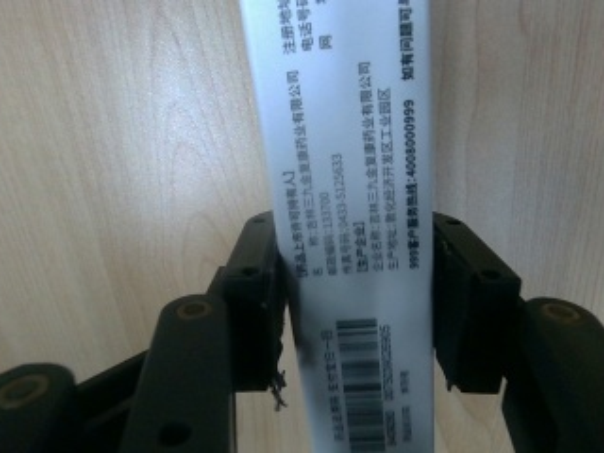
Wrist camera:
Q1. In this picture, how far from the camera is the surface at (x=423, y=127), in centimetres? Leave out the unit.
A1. 7.3

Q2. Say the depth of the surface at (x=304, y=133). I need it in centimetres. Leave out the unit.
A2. 7.4

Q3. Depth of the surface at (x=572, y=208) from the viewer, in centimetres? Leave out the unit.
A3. 16.8

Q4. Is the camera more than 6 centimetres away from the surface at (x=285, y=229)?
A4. yes

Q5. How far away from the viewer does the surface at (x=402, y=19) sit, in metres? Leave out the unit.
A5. 0.067

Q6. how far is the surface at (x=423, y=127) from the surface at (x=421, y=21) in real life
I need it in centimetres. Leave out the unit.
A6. 1.7

